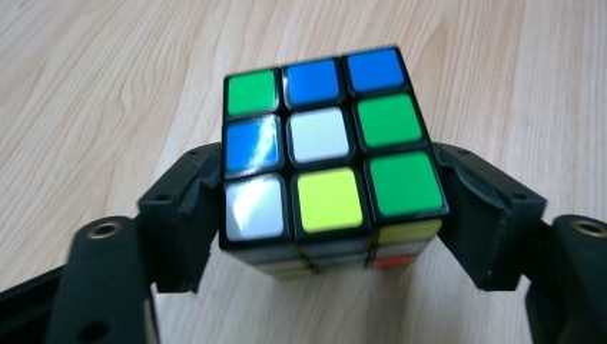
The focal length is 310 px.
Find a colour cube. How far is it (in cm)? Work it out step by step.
Pixel: (335, 204)
Endpoints: (224, 186), (431, 149)
Span in the image = √((431 - 224)² + (186 - 149)²) = 210 px
Actual span ≈ 5.4 cm
Distance = focal length × actual span / span in the image = 310 × 5.4 / 210 = 8.0 cm
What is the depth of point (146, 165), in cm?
15.6
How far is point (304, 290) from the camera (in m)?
0.121
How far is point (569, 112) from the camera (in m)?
0.138
